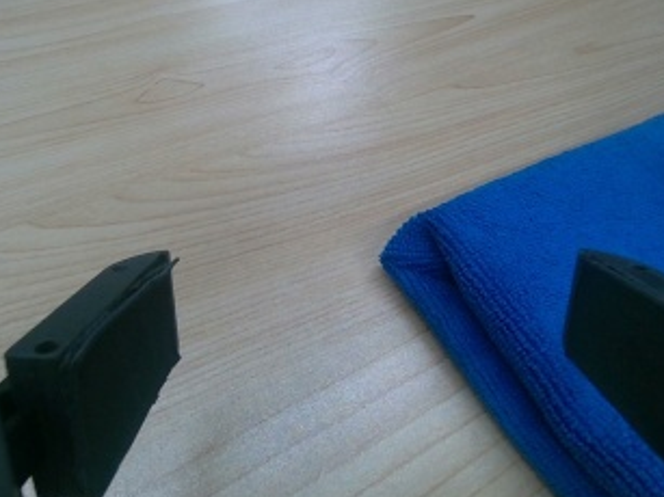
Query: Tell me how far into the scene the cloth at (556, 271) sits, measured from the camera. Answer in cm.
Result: 14.7 centimetres
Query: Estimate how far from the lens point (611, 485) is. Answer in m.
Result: 0.122 metres
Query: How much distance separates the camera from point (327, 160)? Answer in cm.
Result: 20.0 centimetres
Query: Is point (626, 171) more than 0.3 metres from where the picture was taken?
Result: no
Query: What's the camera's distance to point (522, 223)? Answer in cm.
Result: 15.6 centimetres
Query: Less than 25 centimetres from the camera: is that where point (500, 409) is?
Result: yes
